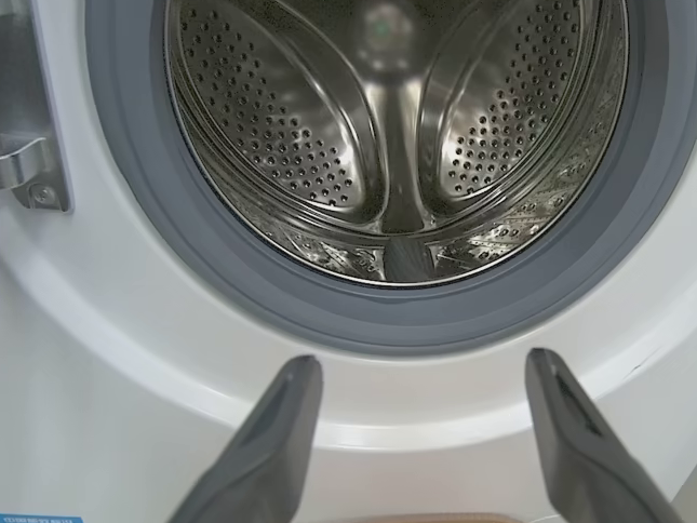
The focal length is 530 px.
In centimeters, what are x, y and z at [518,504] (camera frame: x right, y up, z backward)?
(13.8, -20.0, -41.0)

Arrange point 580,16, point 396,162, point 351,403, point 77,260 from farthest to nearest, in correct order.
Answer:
point 396,162 → point 580,16 → point 351,403 → point 77,260

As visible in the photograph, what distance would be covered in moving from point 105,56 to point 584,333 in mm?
317

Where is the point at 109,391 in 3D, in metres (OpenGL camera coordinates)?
(-0.142, -0.079, -0.342)

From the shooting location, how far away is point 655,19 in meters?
0.252

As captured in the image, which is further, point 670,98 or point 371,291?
point 371,291

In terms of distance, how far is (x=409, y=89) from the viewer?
569 mm

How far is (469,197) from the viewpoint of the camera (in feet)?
2.027

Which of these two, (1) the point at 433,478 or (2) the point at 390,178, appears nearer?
(1) the point at 433,478

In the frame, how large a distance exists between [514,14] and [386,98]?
158mm

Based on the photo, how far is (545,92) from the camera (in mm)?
556

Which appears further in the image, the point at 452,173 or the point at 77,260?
the point at 452,173

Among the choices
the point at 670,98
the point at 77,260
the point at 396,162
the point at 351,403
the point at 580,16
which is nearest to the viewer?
the point at 670,98

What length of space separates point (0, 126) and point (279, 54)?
0.335 m

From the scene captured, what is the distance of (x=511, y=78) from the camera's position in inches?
21.80

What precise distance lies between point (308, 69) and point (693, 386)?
1.512ft

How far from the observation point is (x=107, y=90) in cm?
26.7

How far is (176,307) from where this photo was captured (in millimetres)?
331

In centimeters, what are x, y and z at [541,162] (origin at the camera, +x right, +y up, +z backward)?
(21.8, 11.2, -57.2)

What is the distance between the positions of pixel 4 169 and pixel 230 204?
0.130 metres

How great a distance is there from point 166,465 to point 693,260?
1.239 ft

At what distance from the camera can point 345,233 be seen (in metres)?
0.619

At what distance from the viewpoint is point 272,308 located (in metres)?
0.336
